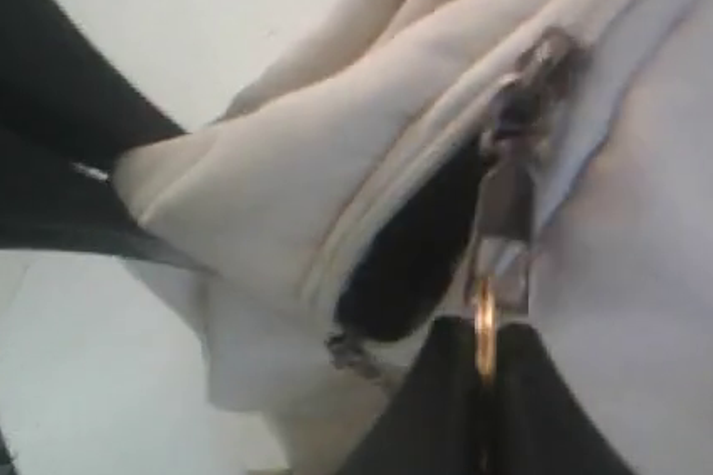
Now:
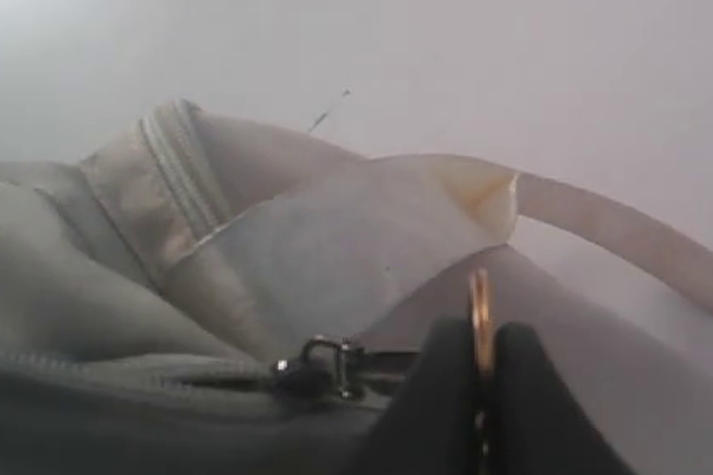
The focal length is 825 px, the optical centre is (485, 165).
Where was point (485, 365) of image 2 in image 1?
on the gripper
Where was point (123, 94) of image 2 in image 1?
out of view
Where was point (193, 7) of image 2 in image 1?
out of view
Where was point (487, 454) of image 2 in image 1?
on the gripper
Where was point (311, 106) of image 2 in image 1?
out of view
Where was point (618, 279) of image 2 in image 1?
out of view
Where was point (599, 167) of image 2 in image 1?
out of view
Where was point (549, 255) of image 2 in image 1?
out of view
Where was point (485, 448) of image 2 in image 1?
on the gripper
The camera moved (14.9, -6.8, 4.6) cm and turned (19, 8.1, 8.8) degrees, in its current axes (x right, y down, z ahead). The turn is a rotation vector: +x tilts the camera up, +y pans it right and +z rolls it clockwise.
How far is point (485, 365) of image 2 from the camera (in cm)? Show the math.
In image 1: it moves with the camera, so can't triangulate
Depth by eye ≈ 10.1 cm
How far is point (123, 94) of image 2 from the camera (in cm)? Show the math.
In image 1: out of view, so can't triangulate
Depth by eye ≈ 39.2 cm
